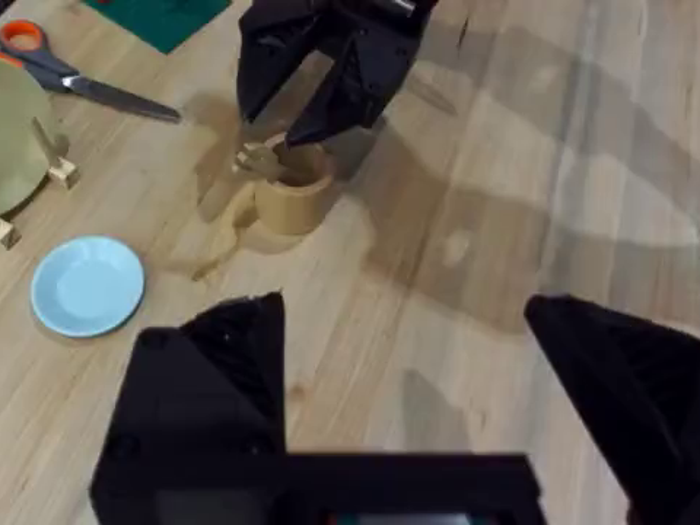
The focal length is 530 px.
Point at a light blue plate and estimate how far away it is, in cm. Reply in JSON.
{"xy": [88, 283], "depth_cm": 38.9}
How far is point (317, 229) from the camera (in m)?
0.426
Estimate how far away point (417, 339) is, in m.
0.391
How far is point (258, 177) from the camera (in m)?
0.385
